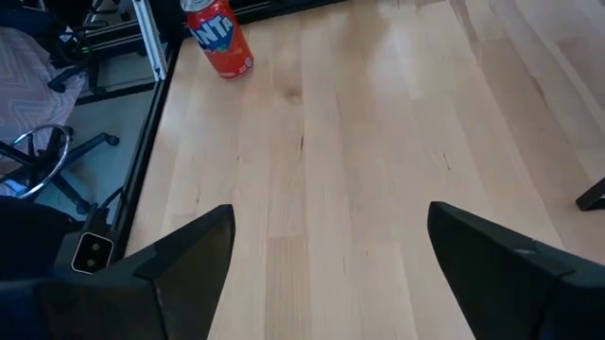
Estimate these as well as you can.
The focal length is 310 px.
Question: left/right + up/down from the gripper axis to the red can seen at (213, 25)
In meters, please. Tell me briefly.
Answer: The gripper should go 0.129 meters left and 0.093 meters up.

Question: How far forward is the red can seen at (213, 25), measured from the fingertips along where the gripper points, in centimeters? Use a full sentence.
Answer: The remaining forward travel before the fingers are even with the red can seen at (213, 25) is 35.2 centimeters.

